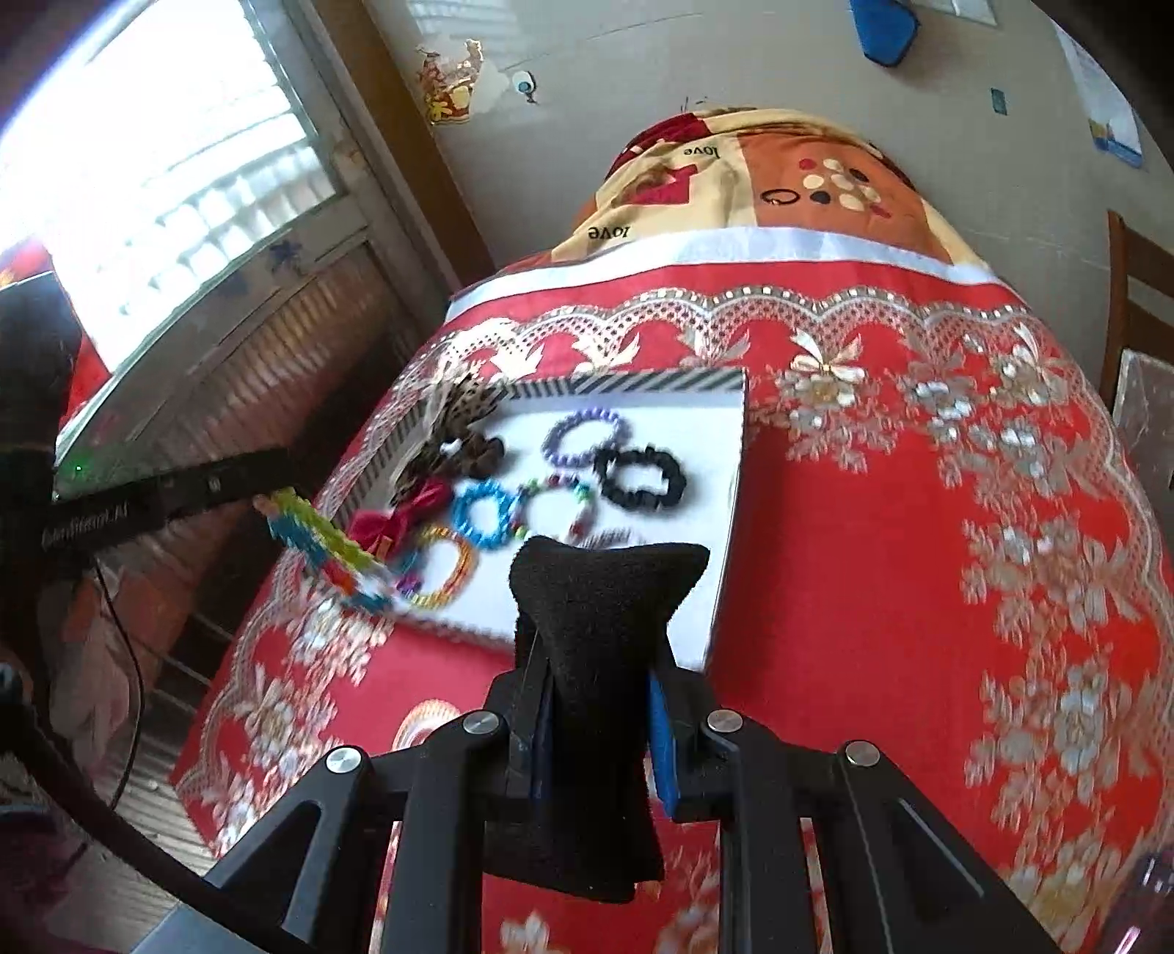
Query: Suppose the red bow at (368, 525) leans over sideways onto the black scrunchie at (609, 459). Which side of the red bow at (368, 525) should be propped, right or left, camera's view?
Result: right
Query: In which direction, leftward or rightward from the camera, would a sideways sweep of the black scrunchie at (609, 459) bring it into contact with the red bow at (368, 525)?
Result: leftward
